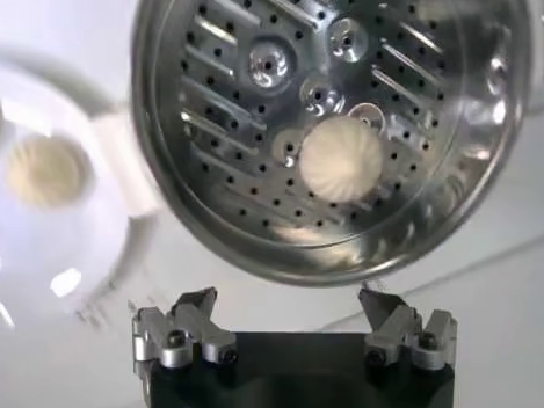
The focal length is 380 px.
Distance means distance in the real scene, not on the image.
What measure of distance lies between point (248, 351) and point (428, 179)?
27.4 centimetres

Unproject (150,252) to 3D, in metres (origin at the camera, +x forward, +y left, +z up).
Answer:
(0.501, 0.161, -0.064)

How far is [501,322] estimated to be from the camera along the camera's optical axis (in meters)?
0.483

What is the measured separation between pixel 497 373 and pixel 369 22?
399mm

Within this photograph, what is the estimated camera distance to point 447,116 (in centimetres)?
35.7

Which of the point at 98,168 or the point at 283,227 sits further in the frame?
the point at 98,168

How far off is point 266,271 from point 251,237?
0.053 m

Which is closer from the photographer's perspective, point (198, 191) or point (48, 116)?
point (198, 191)

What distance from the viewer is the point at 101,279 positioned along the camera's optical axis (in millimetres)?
496

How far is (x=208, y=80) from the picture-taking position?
12.93 inches

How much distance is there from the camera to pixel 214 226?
0.326m

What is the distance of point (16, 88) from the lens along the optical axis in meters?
0.424

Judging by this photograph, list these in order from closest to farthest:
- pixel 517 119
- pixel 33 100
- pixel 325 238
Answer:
pixel 517 119 < pixel 325 238 < pixel 33 100

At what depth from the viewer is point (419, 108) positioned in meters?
0.358

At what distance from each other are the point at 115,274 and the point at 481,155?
1.454ft

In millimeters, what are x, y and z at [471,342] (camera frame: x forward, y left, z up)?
(474, -251, -174)

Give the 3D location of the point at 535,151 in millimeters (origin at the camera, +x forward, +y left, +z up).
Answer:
(575, -401, 80)

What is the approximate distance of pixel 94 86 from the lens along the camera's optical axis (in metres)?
0.443

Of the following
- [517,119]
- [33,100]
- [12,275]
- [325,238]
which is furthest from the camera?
[12,275]

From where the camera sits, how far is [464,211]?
1.036ft

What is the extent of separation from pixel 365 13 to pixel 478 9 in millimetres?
90

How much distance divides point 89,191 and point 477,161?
0.424 metres
